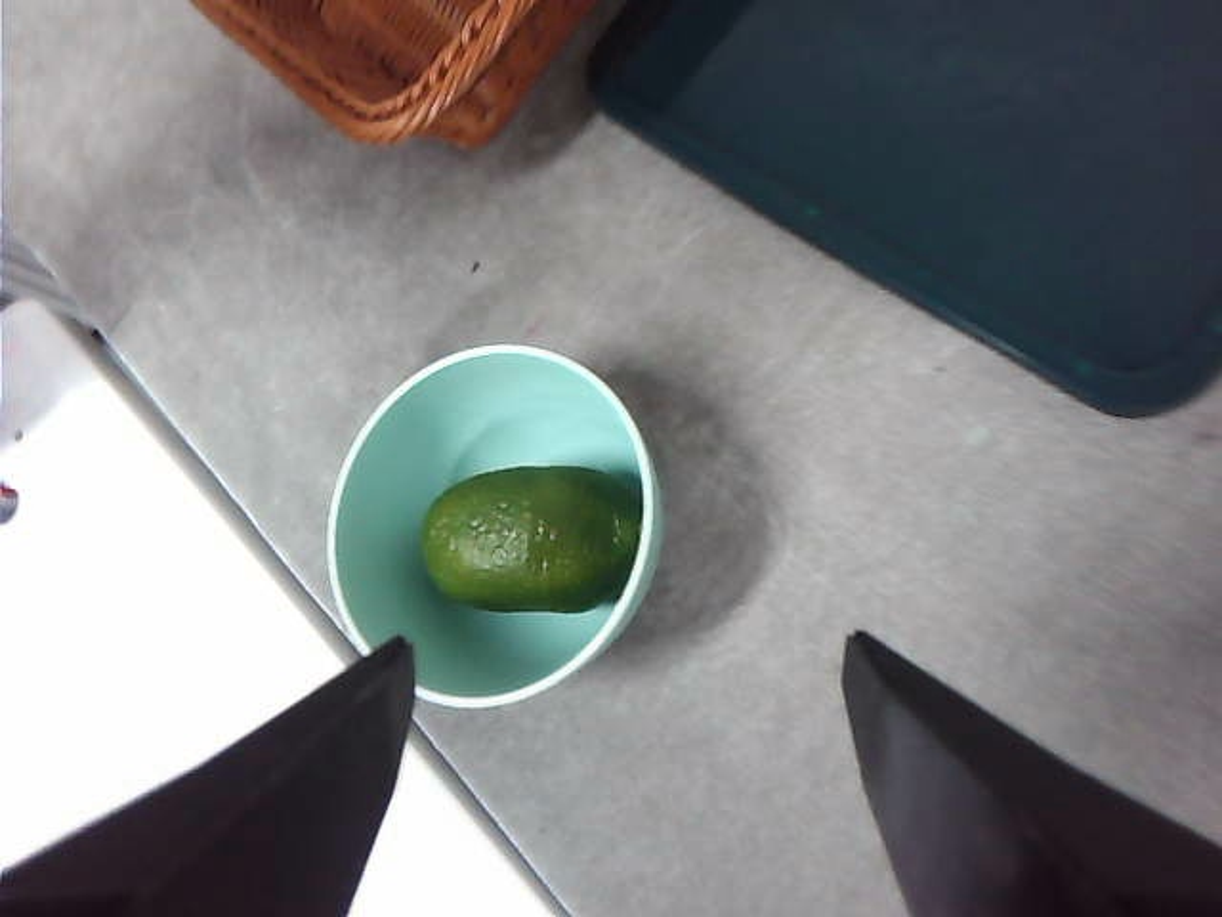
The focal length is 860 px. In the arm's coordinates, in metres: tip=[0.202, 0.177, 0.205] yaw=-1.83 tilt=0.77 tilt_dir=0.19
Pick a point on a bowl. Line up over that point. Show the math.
Bowl: pixel (390, 490)
Spot straight below the gripper: (839, 701)
Offset right in the picture ≈ -0.151 m
Offset up in the picture ≈ 0.074 m
Picture right, in the arm's axes = (cos(yaw), sin(yaw)) = (cos(-1.83), sin(-1.83)) = (-0.256, -0.967)
Picture up, in the arm's axes = (-sin(yaw), cos(yaw)) = (0.967, -0.256)
Move = offset right × picture right + offset up × picture up = -0.151 × (-0.256, -0.967) + 0.074 × (0.967, -0.256) = (0.110, 0.127) m
Goal = tip + move = (0.202, 0.177) + (0.110, 0.127) = (0.312, 0.304) m
Length of the move = √(0.110² + 0.127²) = 0.168 m
Lined up before the move (within 0.02 m)? 0.168 ≥ 0.02, so no
